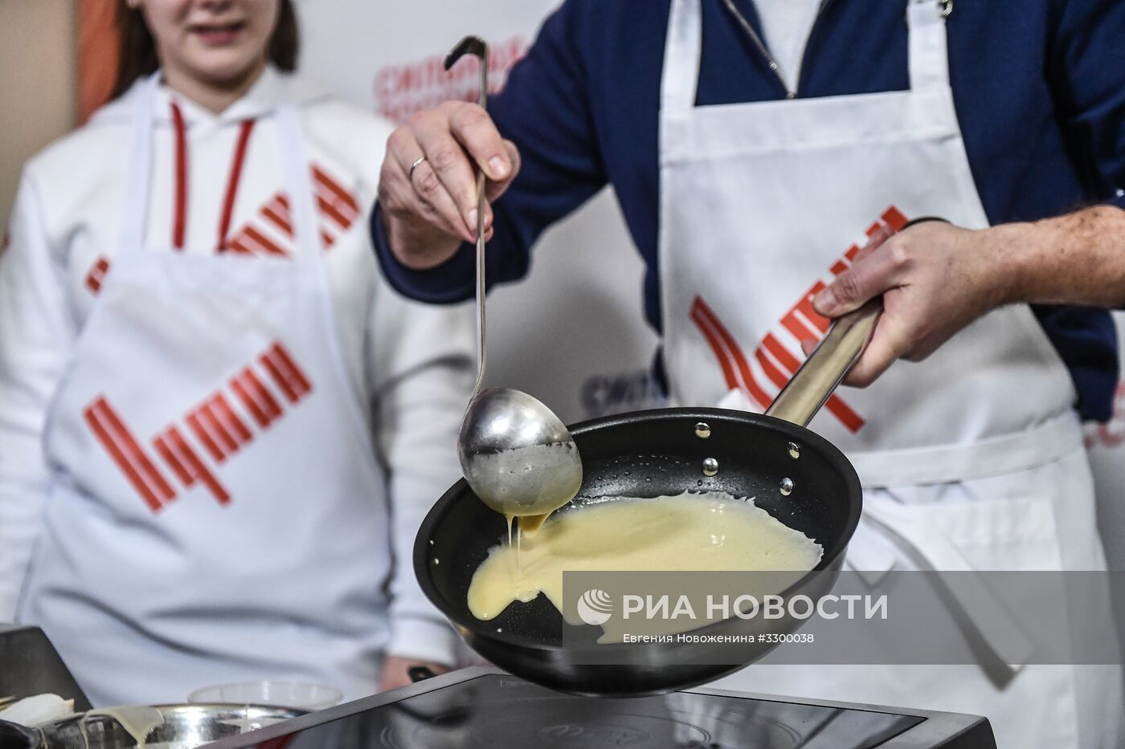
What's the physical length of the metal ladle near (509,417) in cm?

Somewhere around 31.7 centimetres.

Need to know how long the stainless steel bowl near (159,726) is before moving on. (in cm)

17.6 centimetres or so.

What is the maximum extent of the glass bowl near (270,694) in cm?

I'd guess 11.2 centimetres.

